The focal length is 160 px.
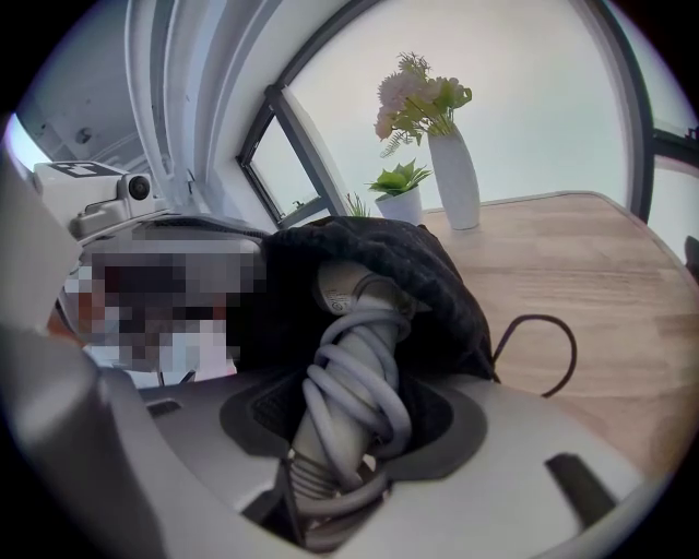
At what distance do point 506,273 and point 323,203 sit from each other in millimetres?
1171

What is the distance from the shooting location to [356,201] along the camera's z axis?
40.5cm

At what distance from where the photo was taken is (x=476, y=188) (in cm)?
23.5

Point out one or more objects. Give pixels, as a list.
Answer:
- bag [437, 285]

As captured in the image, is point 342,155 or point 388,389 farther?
point 342,155

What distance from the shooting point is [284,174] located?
1.240 meters

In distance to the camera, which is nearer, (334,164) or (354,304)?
(354,304)

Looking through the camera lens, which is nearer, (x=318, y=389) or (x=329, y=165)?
(x=318, y=389)

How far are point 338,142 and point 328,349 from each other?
118.1cm

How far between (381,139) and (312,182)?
37.24 inches

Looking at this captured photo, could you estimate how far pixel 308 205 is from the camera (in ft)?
4.259

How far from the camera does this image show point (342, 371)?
0.072 meters

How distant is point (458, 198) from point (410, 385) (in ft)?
1.041

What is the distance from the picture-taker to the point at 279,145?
103.6 centimetres

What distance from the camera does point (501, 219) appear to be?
25.3 cm

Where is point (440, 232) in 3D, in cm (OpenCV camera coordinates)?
(18.6, -10.0, 32.4)

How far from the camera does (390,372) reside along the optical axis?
7.4cm

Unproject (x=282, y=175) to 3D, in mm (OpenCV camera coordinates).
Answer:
(-636, -916, 1256)
